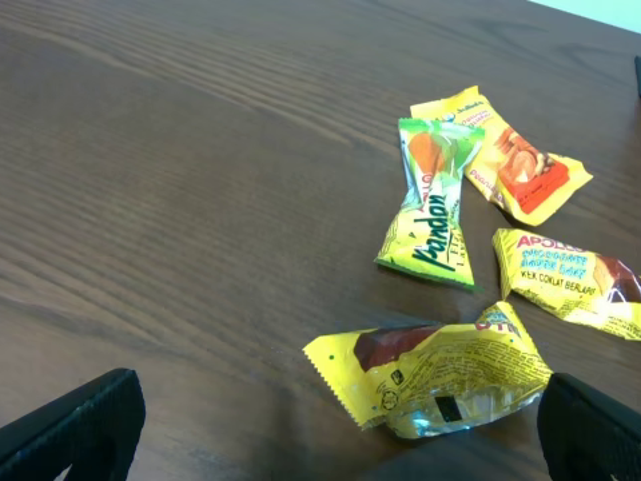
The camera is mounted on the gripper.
Query: I'd like the distance from the camera to pixel (415, 348). Report lengths in cm. No need to be exact. Leave out the unit.
Result: 18
Query: Is pixel (162, 31) nearer the camera than pixel (633, 381) is?
Result: Nope.
Query: What is the distance between the camera and pixel (597, 46), in cm? No need to be exact. Leave out the unit.
Result: 45
Query: How far do you reckon pixel (609, 32) is from pixel (162, 31), in cm? No need to be exact. Leave out the unit.
Result: 48
Query: Please compute the straight-line distance between pixel (597, 46) and pixel (633, 381). Report lengths in cm. No need to be exact. Leave out the unit.
Result: 39
Query: Of pixel (609, 32) and pixel (589, 390), is the latter farther from the camera?
Result: Nope.
Query: At what distance from the camera does pixel (375, 189) appear, in cm? No need to be exact. Leave out the unit.
Result: 29
Query: Length of the straight line joining pixel (415, 348) and pixel (375, 189), in cm? No need to be exact. Leave out the unit.
Result: 13
